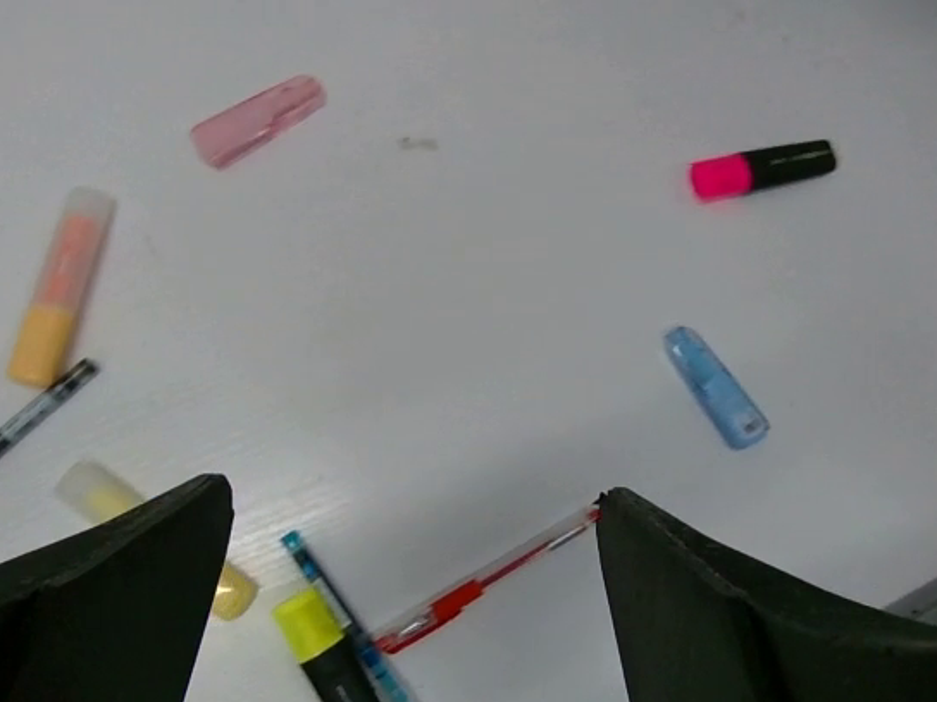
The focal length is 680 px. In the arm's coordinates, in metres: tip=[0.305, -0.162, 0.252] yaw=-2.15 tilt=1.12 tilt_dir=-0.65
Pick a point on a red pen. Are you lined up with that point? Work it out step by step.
Red pen: at (443, 609)
Going straight down, the gripper lands at: (368, 543)
Gap right in the image ≈ 0.042 m
Gap up in the image ≈ -0.036 m
Image right, in the arm's axes = (cos(yaw), sin(yaw)) = (cos(-2.15), sin(-2.15)) = (-0.547, -0.837)
Image up, in the arm's axes = (-sin(yaw), cos(yaw)) = (0.837, -0.547)
Move = gap right × image right + gap up × image up = 0.042 × (-0.547, -0.837) + (-0.036) × (0.837, -0.547) = (-0.053, -0.015) m
New position = tip + move = (0.305, -0.162) + (-0.053, -0.015) = (0.252, -0.177) m
Distance to move = √((-0.053)² + (-0.015)²) = 0.055 m
Lined up (within 0.02 m)? 0.055 ≥ 0.02, so no
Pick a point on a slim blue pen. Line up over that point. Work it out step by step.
Slim blue pen: at (293, 542)
Going straight down, the gripper lands at: (368, 543)
Gap right in the image ≈ -0.040 m
Gap up in the image ≈ 0.000 m
Image right, in the arm's axes = (cos(yaw), sin(yaw)) = (cos(-2.15), sin(-2.15)) = (-0.547, -0.837)
Image up, in the arm's axes = (-sin(yaw), cos(yaw)) = (0.837, -0.547)
Move = gap right × image right + gap up × image up = -0.040 × (-0.547, -0.837) + 0.000 × (0.837, -0.547) = (0.022, 0.033) m
New position = tip + move = (0.305, -0.162) + (0.022, 0.033) = (0.327, -0.129) m
Distance to move = √(0.022² + 0.033²) = 0.040 m
Already lined up (within 0.02 m)? 0.040 ≥ 0.02, so no
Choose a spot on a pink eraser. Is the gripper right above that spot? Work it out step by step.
Pink eraser: at (233, 133)
Going straight down, the gripper lands at: (368, 543)
Gap right in the image ≈ -0.090 m
Gap up in the image ≈ 0.242 m
Image right, in the arm's axes = (cos(yaw), sin(yaw)) = (cos(-2.15), sin(-2.15)) = (-0.547, -0.837)
Image up, in the arm's axes = (-sin(yaw), cos(yaw)) = (0.837, -0.547)
Move = gap right × image right + gap up × image up = -0.090 × (-0.547, -0.837) + 0.242 × (0.837, -0.547) = (0.252, -0.057) m
New position = tip + move = (0.305, -0.162) + (0.252, -0.057) = (0.557, -0.219) m
Distance to move = √(0.252² + (-0.057)²) = 0.258 m
Lined up (within 0.02 m)? 0.258 ≥ 0.02, so no
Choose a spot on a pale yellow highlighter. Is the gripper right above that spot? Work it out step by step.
Pale yellow highlighter: at (90, 489)
Going straight down, the gripper lands at: (368, 543)
Gap right in the image ≈ -0.149 m
Gap up in the image ≈ 0.025 m
Image right, in the arm's axes = (cos(yaw), sin(yaw)) = (cos(-2.15), sin(-2.15)) = (-0.547, -0.837)
Image up, in the arm's axes = (-sin(yaw), cos(yaw)) = (0.837, -0.547)
Move = gap right × image right + gap up × image up = -0.149 × (-0.547, -0.837) + 0.025 × (0.837, -0.547) = (0.102, 0.111) m
New position = tip + move = (0.305, -0.162) + (0.102, 0.111) = (0.407, -0.051) m
Distance to move = √(0.102² + 0.111²) = 0.151 m
Lined up (within 0.02 m)? 0.151 ≥ 0.02, so no
